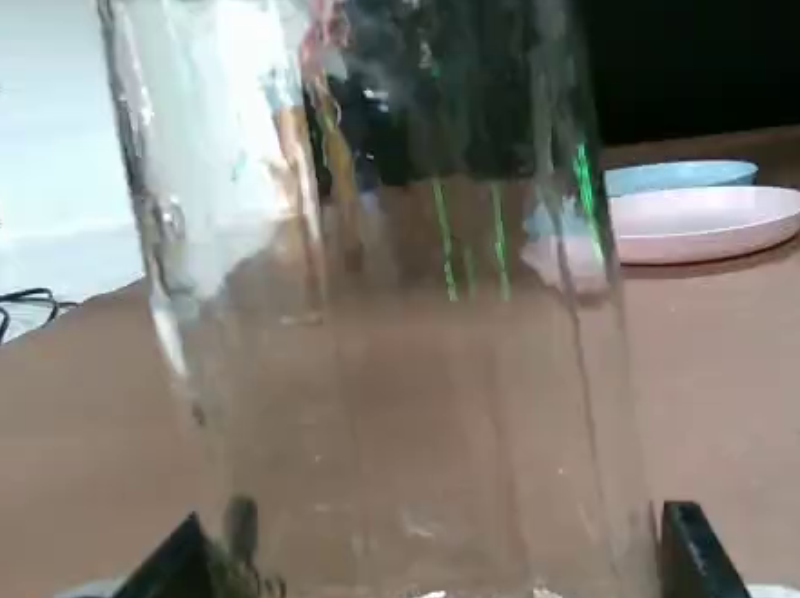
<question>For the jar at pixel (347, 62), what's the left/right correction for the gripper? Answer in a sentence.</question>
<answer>My estimate is 1.1 centimetres to the left.</answer>
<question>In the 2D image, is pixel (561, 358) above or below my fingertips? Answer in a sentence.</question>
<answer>Pixel (561, 358) appears above the fingertips in the 2D image.</answer>
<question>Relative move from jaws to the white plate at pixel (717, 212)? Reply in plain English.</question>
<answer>Approximately 17.6 centimetres to the right, 5.4 centimetres up and 40.4 centimetres forward.</answer>
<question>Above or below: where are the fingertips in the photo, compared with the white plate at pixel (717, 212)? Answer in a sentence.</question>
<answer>The fingertips appear below the white plate at pixel (717, 212) in the photo.</answer>
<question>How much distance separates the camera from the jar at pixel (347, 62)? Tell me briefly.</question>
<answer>Somewhere near 9.7 centimetres.</answer>
